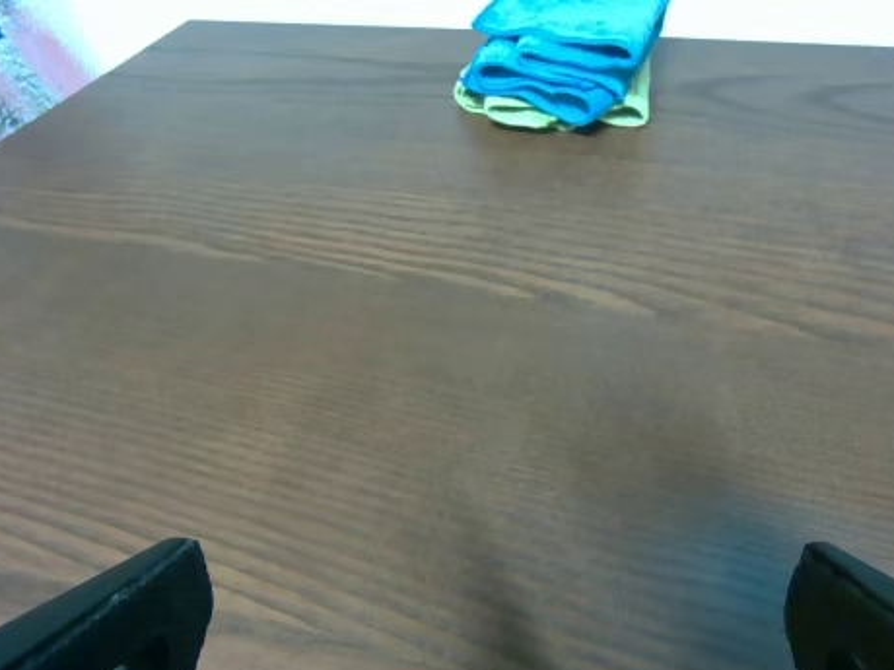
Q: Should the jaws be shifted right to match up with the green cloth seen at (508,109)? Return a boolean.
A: True
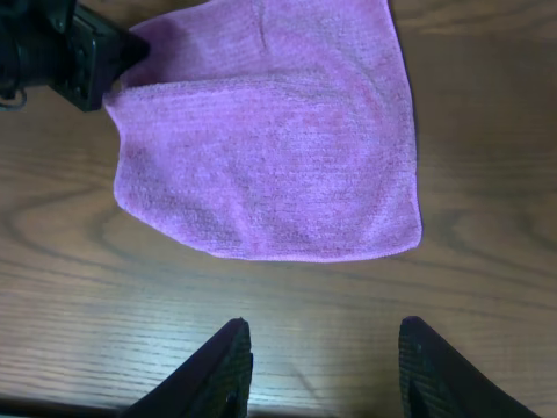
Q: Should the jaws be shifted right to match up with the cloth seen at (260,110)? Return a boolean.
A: False
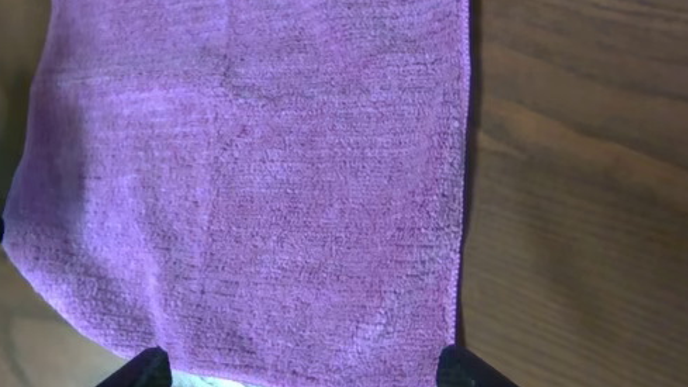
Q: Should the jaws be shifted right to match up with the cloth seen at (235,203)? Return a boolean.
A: False
